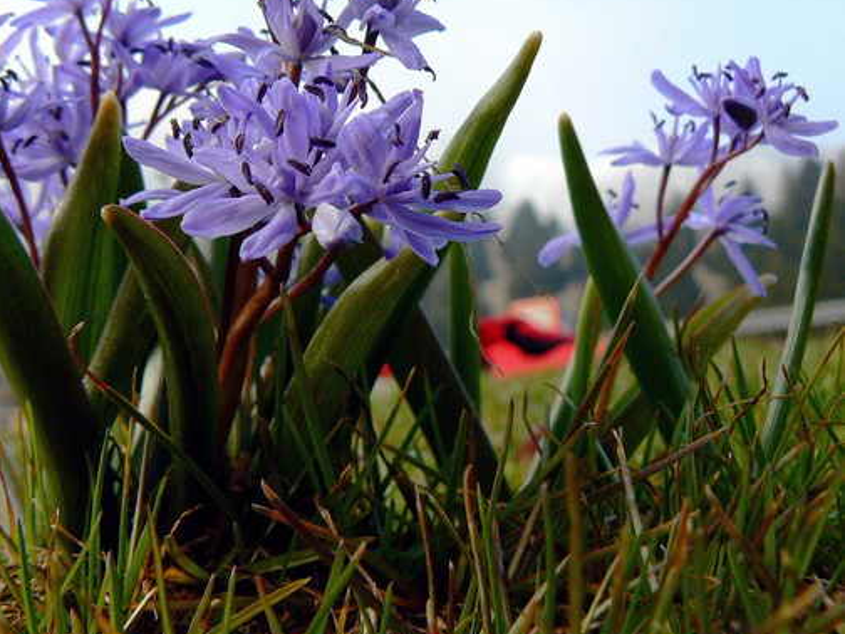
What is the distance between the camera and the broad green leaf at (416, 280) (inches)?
Approximately 11.0 inches
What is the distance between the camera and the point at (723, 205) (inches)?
Approximately 12.7 inches
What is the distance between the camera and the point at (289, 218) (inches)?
Approximately 9.1 inches
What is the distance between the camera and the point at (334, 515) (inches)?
Approximately 10.5 inches
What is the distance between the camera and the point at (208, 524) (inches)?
Approximately 11.5 inches
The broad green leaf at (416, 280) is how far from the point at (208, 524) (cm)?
Approximately 6.1 centimeters
